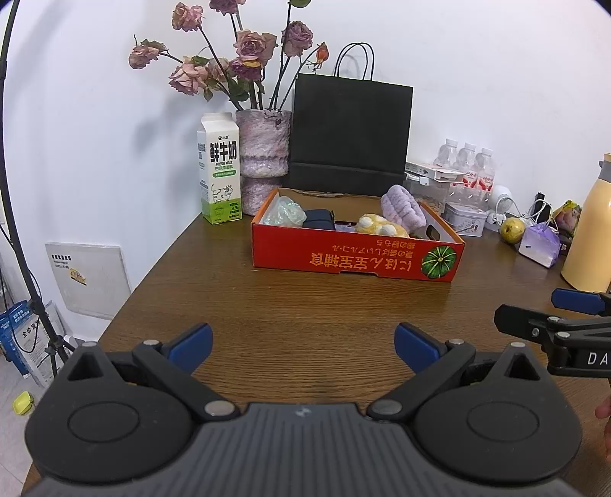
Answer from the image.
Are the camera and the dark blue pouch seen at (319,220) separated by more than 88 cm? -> No
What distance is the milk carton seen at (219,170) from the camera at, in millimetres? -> 541 mm
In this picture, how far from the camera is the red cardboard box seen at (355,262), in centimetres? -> 41.5 cm
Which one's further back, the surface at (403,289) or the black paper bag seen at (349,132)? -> The black paper bag seen at (349,132)
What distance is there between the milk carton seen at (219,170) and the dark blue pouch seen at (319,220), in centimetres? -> 23.1 cm
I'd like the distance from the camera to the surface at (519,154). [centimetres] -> 65.3 cm
